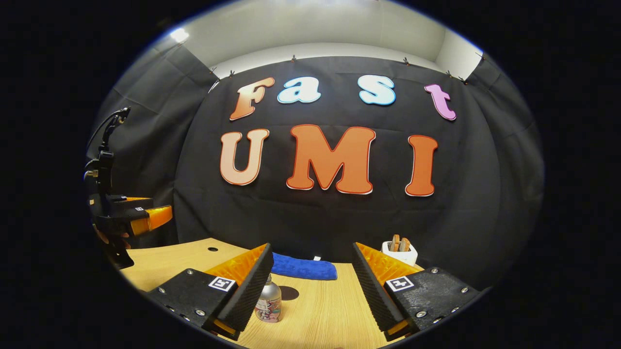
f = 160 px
Can you tell me which is farther away, the spot at pixel (232, 149) or the spot at pixel (389, 103)?
1: the spot at pixel (232, 149)
2: the spot at pixel (389, 103)
Answer: 1
Which is nearer in depth, the spot at pixel (383, 201) or the spot at pixel (347, 75)?
1: the spot at pixel (383, 201)
2: the spot at pixel (347, 75)
Answer: 1
If I'm looking through this camera, how far away is the spot at pixel (437, 134)?
1: 50.9 centimetres
2: 292.3 centimetres
3: 91.2 centimetres
4: 163.2 centimetres
Answer: 1
Tell me which of the spot at pixel (301, 63) and the spot at pixel (248, 188) is more distant from the lens.
1: the spot at pixel (301, 63)
2: the spot at pixel (248, 188)
Answer: 1
Tell me how far it is between the spot at pixel (232, 149) and the spot at pixel (389, 103).
1: 83.5 centimetres
2: 53.7 centimetres
Answer: 1
